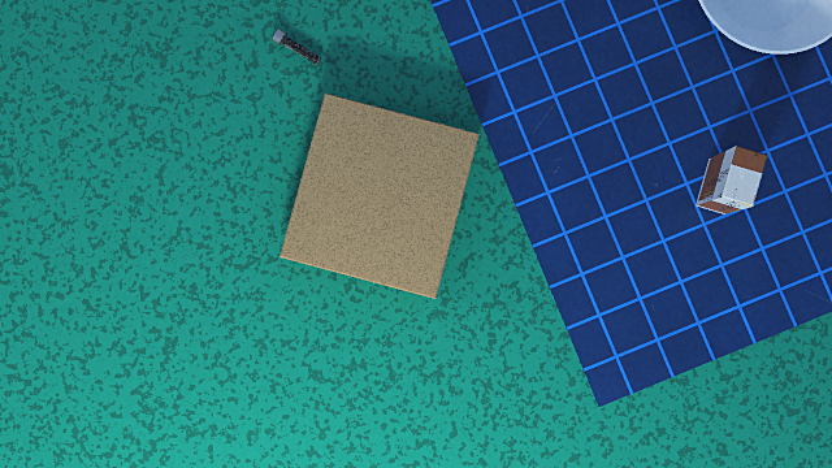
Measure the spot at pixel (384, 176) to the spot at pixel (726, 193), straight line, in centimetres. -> 19.5 centimetres
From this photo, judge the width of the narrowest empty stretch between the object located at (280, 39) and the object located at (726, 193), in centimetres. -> 24.7 centimetres
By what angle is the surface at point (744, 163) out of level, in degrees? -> 0 deg
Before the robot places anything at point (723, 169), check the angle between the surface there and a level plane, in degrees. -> 89 deg
